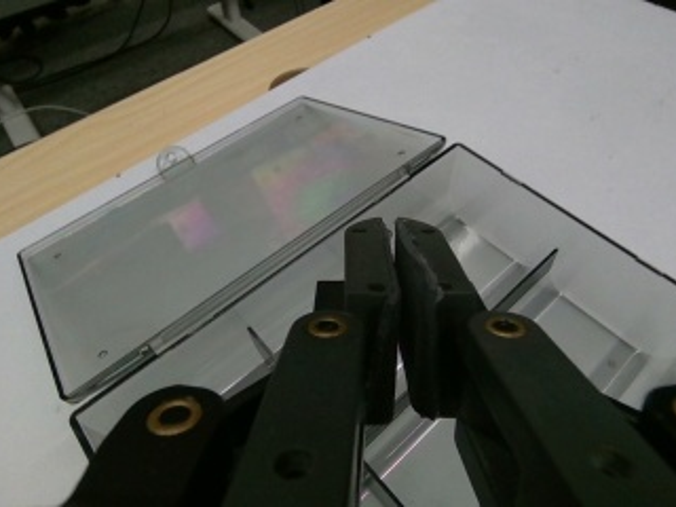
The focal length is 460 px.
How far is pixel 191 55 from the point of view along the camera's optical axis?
1486 mm

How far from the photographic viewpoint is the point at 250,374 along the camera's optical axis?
0.624ft

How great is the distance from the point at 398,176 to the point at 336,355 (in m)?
0.136

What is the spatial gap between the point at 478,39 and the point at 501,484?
33.3cm

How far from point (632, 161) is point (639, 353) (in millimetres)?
120

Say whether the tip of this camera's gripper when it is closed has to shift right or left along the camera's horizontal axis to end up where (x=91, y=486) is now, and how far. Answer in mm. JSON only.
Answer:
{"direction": "left", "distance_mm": 41}

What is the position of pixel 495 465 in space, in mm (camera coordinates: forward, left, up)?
(69, -24, -33)

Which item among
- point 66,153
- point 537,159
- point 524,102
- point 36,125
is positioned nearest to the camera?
point 537,159

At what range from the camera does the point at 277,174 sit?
0.824ft

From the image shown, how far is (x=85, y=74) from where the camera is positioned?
4.763ft

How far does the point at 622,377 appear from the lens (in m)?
0.181

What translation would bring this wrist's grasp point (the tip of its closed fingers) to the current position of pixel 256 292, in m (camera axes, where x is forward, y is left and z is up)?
(0.058, 0.044, -0.007)

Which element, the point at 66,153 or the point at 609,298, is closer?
the point at 609,298

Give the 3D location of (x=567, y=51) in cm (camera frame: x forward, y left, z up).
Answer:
(31.3, -16.1, 14.2)

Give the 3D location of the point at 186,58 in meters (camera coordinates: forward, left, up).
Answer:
(1.481, 0.481, 0.625)

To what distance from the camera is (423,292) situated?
3.41 inches

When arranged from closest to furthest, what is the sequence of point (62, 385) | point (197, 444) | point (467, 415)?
point (197, 444)
point (467, 415)
point (62, 385)

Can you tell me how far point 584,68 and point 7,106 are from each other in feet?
4.963

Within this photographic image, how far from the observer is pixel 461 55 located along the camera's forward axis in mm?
317

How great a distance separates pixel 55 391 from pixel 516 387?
19.9 cm

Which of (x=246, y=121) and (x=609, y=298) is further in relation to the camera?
(x=246, y=121)

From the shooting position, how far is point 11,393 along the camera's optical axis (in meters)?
0.196

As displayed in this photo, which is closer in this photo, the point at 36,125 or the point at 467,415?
the point at 467,415

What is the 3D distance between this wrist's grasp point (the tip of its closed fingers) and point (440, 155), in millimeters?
104

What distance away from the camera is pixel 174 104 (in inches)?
13.32

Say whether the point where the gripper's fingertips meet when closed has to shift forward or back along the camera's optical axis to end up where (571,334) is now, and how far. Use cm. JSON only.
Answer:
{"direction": "forward", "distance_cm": 7.9}

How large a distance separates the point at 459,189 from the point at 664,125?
6.07 inches
